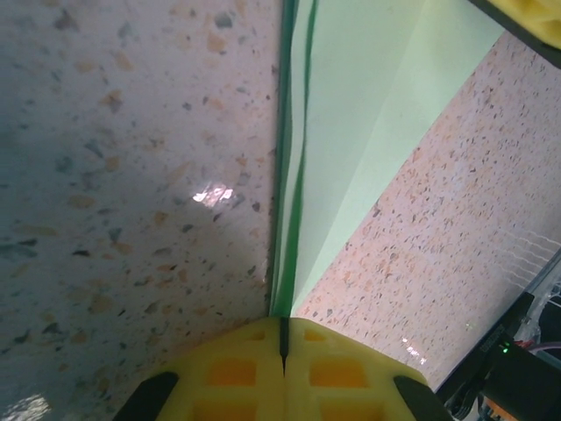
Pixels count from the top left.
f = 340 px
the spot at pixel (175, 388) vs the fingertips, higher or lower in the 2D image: lower
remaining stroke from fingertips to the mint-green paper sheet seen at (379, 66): 0.8 inches
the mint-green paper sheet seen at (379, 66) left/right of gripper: right
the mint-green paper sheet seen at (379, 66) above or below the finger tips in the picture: above
